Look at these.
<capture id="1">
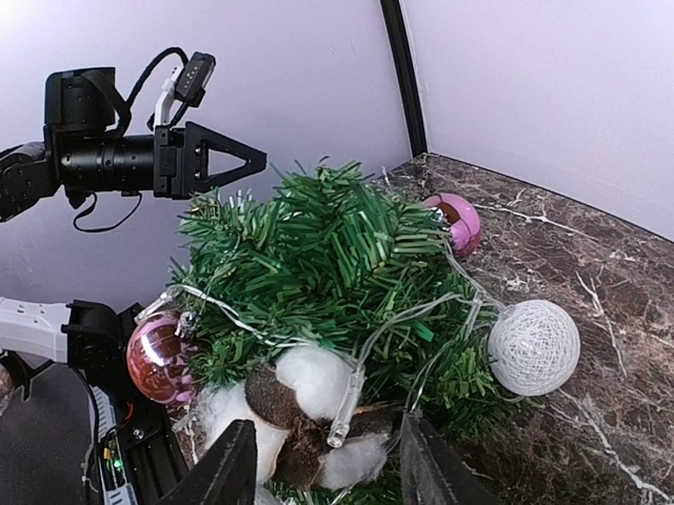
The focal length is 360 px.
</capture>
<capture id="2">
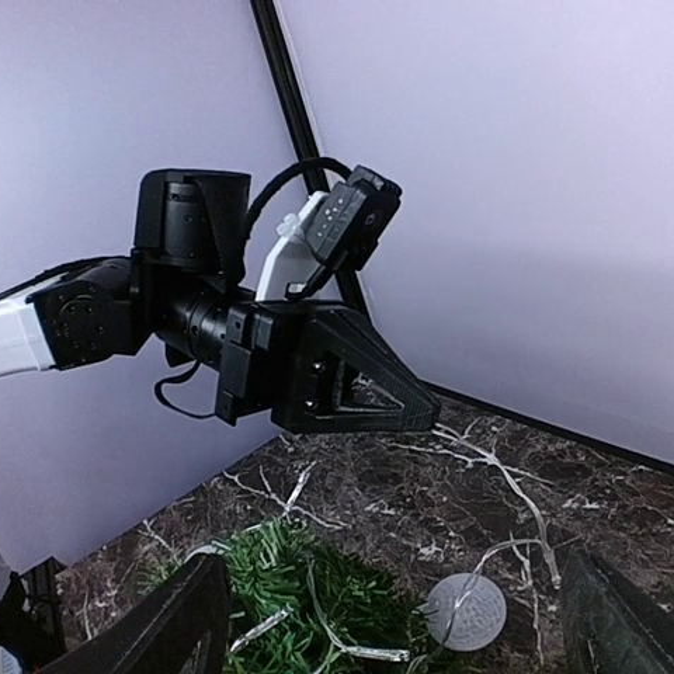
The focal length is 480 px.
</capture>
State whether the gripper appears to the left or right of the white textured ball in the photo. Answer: left
